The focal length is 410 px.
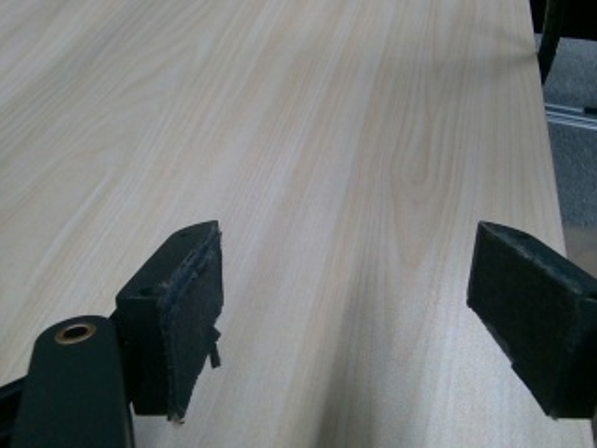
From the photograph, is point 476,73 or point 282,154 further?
point 476,73

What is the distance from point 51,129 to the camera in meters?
0.233

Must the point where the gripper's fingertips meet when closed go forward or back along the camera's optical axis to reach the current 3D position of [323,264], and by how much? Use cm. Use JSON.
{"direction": "forward", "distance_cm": 6.5}

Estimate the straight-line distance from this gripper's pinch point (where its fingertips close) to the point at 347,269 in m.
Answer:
0.065

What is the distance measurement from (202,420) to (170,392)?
0.079 metres

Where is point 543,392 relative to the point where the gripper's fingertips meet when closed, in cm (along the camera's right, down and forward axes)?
(3.2, 2.5, -3.8)

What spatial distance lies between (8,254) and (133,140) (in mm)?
83

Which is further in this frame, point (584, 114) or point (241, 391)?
point (584, 114)

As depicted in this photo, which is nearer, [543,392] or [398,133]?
[543,392]

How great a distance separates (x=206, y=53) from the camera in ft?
0.914

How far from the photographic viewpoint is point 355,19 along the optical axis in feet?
1.001

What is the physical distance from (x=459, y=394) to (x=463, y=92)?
0.609 ft

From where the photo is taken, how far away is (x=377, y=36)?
29.0 centimetres

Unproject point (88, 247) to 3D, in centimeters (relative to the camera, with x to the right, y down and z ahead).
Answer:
(-9.5, 1.1, 18.4)

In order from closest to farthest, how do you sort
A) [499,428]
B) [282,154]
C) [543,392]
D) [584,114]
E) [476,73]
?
[543,392] < [499,428] < [282,154] < [476,73] < [584,114]

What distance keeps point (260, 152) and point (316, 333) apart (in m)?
0.106

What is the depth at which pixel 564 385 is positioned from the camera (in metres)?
0.070

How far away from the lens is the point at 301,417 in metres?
0.140

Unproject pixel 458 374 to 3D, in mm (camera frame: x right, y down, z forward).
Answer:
(59, 56, 148)

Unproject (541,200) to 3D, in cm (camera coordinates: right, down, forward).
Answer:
(12.1, -1.2, 19.7)

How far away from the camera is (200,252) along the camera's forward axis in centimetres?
8.6

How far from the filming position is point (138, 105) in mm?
245

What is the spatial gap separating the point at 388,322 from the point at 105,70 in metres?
0.241

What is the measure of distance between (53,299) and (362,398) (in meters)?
0.131

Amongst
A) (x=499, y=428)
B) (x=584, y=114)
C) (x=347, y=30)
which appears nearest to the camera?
(x=499, y=428)

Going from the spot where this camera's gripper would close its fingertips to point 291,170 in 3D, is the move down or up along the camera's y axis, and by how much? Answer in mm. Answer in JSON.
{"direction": "up", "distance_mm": 34}

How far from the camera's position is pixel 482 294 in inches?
3.77
